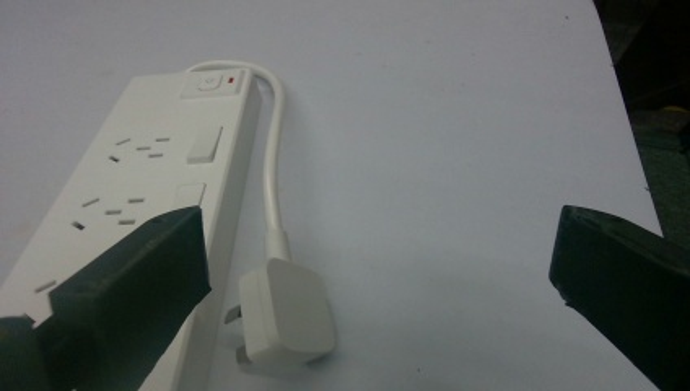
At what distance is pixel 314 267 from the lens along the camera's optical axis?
0.565ft

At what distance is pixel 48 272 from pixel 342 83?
0.681 ft

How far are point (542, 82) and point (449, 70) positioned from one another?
0.066m

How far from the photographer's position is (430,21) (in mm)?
319

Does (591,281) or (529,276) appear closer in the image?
(591,281)

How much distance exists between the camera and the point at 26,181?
8.83 inches

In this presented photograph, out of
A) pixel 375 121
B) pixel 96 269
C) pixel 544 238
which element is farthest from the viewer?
pixel 375 121

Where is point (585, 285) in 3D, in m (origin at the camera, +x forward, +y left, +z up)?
(0.079, -0.054, -0.020)

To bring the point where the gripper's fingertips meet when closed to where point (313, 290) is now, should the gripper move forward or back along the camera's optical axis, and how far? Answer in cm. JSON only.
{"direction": "forward", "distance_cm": 3.6}

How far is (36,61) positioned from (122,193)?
0.262 metres

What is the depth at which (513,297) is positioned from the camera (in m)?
0.156

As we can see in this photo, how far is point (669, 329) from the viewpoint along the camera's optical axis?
2.48 inches

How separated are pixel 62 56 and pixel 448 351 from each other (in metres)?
0.407

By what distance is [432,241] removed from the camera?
177 millimetres

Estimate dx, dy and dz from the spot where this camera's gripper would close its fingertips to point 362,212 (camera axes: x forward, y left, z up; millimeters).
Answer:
(78, -1, -3)

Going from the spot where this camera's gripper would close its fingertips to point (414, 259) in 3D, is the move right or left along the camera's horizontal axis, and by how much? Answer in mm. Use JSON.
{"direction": "right", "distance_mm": 25}

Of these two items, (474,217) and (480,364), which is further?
(474,217)

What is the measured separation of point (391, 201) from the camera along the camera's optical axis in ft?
0.637

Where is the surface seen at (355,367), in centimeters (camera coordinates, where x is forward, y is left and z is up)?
(14.2, -0.5, -7.0)

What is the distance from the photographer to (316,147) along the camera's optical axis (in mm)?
225

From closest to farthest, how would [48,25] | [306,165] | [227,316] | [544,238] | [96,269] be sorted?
[96,269], [227,316], [544,238], [306,165], [48,25]

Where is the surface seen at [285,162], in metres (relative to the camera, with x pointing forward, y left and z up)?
(0.219, 0.036, 0.020)

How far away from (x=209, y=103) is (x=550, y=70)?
243 millimetres

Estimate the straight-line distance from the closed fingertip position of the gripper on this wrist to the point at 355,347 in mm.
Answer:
67

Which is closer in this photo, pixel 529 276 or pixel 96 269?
pixel 96 269

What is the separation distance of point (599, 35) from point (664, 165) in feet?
4.252

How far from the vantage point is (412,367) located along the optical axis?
0.462 feet
